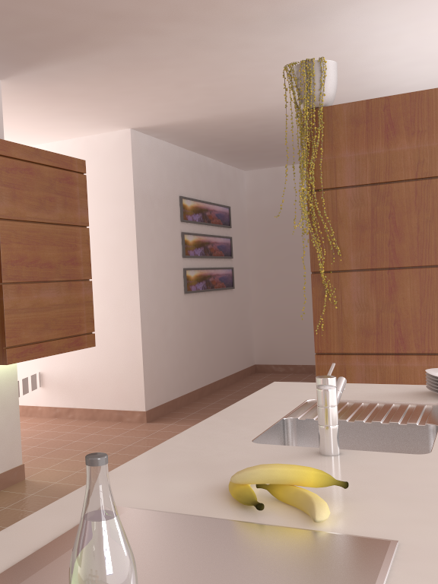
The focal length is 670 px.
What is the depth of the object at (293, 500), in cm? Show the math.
Edges: (258, 484), (321, 521)
True span ≈ 12.6 cm
Span in the image = √((321 - 258)² + (521 - 484)²) = 73 px
Distance = focal length × true span / span in the image = 670 × 12.6 / 73 = 115.6 cm
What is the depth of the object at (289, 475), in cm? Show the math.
Edges: (231, 478), (348, 482)
True span ≈ 20.6 cm
Span in the image = √((348 - 231)² + (482 - 478)²) = 117 px
Distance = focal length × true span / span in the image = 670 × 20.6 / 117 = 118.0 cm
